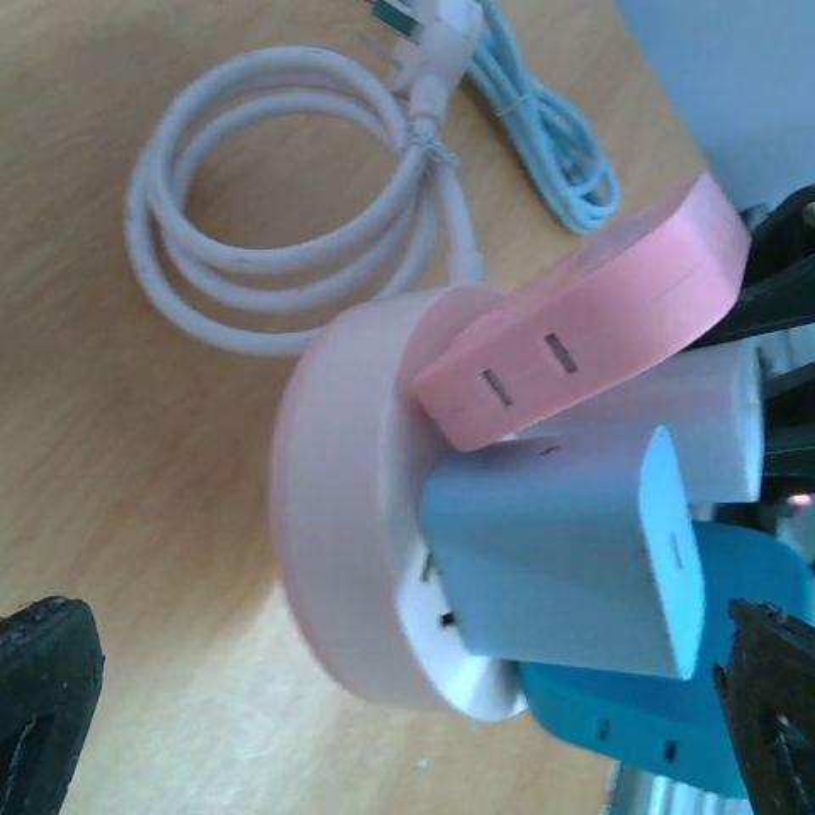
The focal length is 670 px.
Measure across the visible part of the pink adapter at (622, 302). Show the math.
True span ≈ 6.3 cm
Edge pixels: (438, 426), (740, 224)
Apparent span = sqrt((740 - 438)^2 + (426 - 224)^2) = 363 px
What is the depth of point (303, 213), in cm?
26.7
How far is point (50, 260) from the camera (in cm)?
19.8
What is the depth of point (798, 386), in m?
0.191
